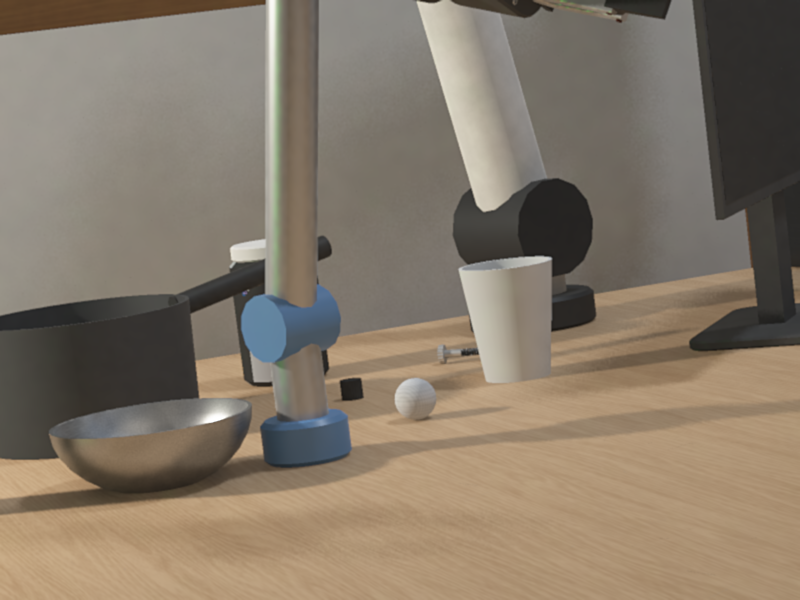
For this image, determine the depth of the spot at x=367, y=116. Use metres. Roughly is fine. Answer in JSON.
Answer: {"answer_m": 2.7}
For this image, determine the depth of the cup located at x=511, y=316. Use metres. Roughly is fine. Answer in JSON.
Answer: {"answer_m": 2.1}
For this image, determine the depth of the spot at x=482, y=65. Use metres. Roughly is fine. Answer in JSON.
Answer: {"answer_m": 2.4}
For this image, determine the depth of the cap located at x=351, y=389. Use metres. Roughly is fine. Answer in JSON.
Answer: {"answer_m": 2.2}
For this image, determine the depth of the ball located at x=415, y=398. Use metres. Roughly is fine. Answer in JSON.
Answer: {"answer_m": 2.0}
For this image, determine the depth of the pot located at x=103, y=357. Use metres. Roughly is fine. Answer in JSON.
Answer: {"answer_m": 2.0}
